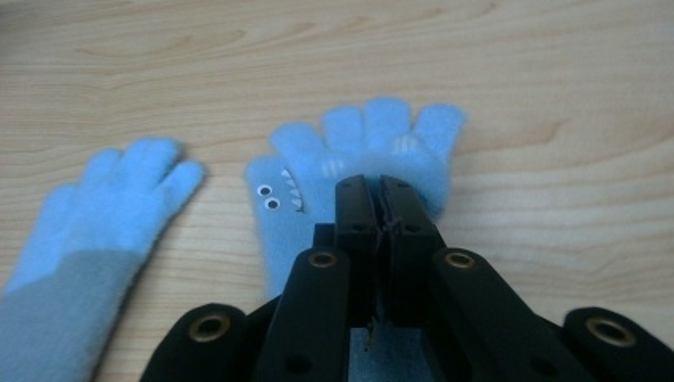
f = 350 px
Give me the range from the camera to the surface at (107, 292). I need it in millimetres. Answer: 144 millimetres
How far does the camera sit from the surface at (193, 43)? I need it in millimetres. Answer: 246 millimetres
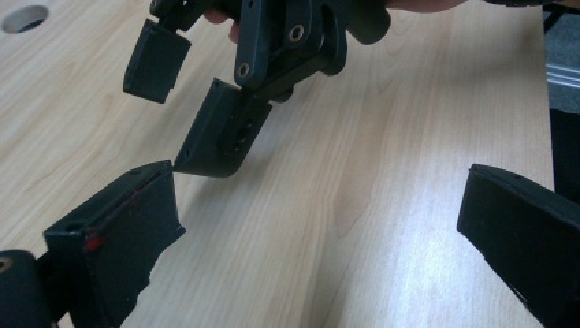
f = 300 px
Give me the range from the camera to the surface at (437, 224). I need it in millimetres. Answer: 190 millimetres
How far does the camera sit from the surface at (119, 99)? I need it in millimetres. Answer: 258 millimetres
